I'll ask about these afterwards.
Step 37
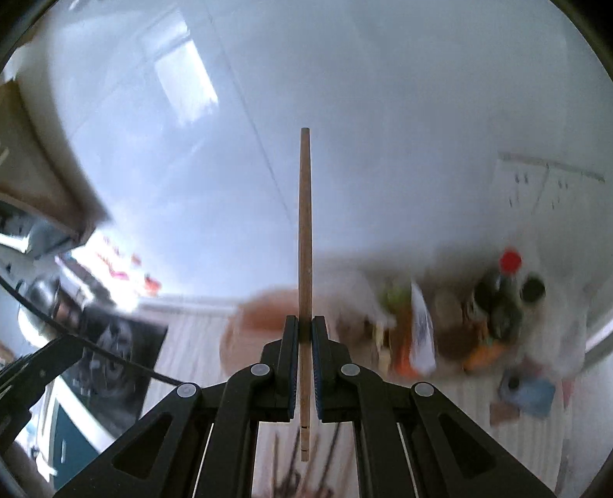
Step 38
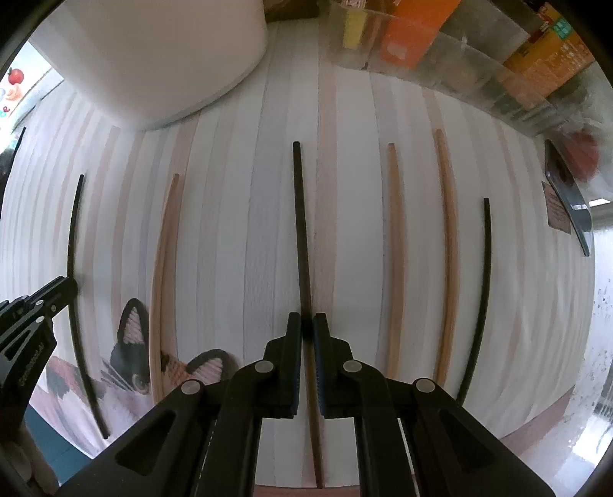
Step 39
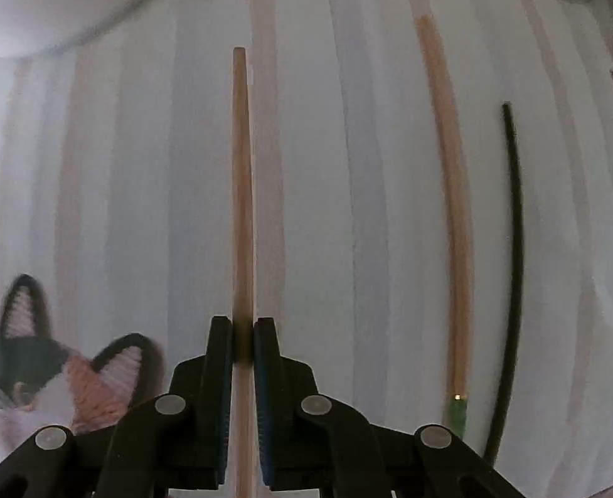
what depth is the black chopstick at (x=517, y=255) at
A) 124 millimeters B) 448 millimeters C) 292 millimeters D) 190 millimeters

D

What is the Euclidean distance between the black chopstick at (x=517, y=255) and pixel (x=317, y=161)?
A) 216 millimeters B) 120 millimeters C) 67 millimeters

B

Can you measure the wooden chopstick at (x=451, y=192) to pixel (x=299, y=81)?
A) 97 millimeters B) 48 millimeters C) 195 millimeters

A

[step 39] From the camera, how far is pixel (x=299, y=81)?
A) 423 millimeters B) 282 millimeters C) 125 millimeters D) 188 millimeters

D

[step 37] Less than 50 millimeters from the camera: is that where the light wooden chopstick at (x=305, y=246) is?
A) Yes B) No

B

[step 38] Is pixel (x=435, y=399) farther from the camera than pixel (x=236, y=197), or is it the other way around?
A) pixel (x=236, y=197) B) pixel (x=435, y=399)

A

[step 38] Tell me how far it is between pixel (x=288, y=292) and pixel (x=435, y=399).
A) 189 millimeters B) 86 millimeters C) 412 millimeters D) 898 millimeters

B

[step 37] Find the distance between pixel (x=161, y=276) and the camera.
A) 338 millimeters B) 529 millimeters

B

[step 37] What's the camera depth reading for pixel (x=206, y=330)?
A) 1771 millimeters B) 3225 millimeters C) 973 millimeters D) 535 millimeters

D

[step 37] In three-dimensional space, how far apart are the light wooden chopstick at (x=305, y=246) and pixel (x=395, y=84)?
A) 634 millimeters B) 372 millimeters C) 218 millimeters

C

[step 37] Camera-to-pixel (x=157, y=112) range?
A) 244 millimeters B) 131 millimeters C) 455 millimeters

A

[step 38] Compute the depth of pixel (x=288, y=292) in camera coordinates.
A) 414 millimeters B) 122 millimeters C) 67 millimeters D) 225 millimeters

B

